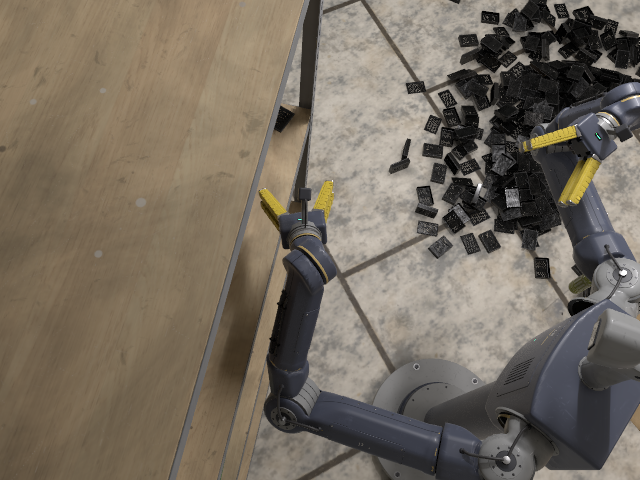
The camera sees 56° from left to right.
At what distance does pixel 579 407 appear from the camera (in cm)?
113.4

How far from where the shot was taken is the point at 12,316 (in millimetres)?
709

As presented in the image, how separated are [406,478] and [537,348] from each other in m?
1.241

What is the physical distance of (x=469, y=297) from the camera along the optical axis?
8.664 feet

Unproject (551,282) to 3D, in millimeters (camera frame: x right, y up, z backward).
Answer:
(1036, -190, -2690)

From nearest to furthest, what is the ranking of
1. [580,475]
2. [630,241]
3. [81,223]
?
[81,223], [580,475], [630,241]

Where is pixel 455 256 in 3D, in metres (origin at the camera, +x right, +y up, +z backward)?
(0.610, -0.074, -2.706)

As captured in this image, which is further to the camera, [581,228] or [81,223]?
[581,228]

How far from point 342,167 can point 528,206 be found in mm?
871

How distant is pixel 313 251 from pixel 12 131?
51.9 centimetres

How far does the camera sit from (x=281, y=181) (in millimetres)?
1421

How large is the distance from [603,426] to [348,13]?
2.583 metres

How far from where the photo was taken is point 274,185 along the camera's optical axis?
1.417 metres

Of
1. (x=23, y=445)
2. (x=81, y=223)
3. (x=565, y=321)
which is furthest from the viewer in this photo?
(x=565, y=321)

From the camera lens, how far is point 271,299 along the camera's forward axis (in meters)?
1.899

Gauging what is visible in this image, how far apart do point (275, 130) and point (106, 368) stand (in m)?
0.891

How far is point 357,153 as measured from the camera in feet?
9.399

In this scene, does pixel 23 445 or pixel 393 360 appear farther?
pixel 393 360

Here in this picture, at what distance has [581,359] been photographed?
1.168 m

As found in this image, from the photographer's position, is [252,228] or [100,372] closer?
[100,372]

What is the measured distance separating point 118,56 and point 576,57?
2.891m

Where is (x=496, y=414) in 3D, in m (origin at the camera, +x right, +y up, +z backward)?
(0.367, -0.363, -1.250)

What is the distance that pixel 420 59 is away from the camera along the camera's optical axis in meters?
3.084
